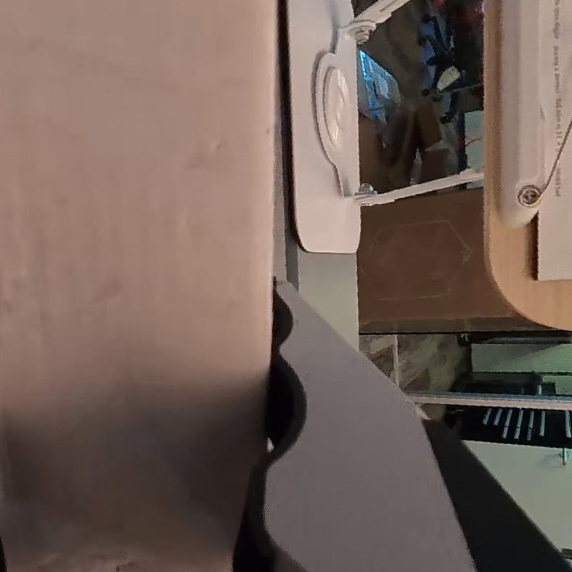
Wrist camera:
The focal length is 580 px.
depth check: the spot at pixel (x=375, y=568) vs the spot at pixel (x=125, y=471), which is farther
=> the spot at pixel (x=125, y=471)
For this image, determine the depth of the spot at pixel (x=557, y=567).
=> 7.8 cm
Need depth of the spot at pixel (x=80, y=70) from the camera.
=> 7.6 cm
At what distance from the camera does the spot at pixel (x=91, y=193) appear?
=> 8.1 cm
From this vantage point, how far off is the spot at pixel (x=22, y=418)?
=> 8.6 cm
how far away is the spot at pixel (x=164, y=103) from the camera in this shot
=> 8.2 cm
